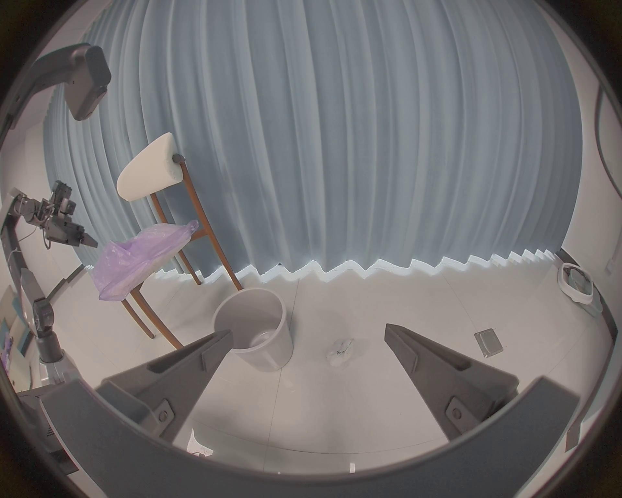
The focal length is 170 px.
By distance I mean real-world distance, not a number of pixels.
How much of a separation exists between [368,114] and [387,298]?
2.513 feet

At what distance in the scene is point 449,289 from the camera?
2.325 feet

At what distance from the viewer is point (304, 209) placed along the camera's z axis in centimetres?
73.3

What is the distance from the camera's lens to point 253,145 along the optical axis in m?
0.591

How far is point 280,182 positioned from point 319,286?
0.522 metres

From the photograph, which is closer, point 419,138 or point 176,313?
point 419,138

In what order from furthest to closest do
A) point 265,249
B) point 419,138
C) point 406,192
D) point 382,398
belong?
point 265,249 → point 406,192 → point 419,138 → point 382,398

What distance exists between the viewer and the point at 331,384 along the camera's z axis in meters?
0.447

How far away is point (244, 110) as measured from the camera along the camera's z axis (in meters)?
0.520

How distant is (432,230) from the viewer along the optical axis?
0.742 m

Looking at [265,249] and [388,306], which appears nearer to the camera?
[388,306]

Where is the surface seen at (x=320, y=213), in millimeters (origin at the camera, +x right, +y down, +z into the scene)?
(43, -164, 738)

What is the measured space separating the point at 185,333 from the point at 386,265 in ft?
3.664

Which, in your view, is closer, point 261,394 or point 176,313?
point 261,394

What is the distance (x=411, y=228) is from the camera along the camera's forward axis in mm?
749

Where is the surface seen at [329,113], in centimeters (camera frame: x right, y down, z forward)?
(7.5, -52.2, 53.6)

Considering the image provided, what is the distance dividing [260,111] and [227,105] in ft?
0.511

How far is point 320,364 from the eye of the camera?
50.8 centimetres

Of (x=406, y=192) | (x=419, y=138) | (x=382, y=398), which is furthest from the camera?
(x=406, y=192)

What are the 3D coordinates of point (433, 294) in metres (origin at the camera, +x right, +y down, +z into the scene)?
(0.604, 0.220, 0.701)

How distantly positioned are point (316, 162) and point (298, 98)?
257mm

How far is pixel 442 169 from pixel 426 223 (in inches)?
10.66

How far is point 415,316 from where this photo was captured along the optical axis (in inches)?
24.61
